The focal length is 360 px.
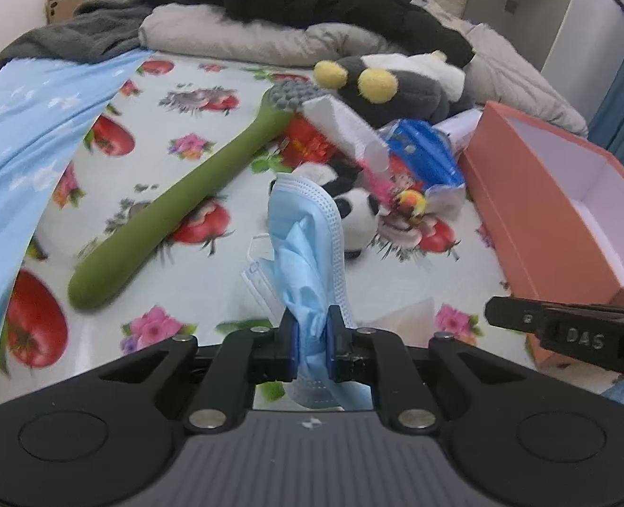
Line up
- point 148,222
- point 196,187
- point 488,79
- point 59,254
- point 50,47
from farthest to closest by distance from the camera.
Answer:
point 488,79
point 50,47
point 196,187
point 148,222
point 59,254

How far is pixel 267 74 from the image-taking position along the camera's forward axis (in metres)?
0.587

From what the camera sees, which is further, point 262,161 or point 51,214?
point 262,161

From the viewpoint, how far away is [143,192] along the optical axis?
1.116ft

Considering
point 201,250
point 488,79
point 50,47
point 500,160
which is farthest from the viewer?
point 488,79

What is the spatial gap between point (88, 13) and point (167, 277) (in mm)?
948

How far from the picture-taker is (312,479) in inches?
1.82

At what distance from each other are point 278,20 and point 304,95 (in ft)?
1.166

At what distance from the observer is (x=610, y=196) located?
1.512 ft

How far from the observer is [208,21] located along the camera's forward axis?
628 millimetres

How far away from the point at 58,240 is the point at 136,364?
23.5 centimetres

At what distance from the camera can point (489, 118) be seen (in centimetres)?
42.3

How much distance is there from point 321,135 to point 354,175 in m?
0.064

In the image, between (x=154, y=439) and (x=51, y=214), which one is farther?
(x=51, y=214)

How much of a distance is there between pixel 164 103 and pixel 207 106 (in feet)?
0.221

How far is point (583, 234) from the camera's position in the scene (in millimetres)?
248

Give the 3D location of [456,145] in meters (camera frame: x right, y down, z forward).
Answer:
(0.211, -0.155, 0.469)

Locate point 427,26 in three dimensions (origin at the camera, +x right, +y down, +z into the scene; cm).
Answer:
(24.2, -46.7, 59.5)

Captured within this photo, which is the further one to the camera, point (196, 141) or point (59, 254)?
point (196, 141)

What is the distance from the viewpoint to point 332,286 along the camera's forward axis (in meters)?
0.156

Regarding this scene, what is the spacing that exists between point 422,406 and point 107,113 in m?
0.466

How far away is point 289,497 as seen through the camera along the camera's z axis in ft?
0.138

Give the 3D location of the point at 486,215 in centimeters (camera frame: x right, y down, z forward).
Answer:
(22.4, -4.6, 41.6)
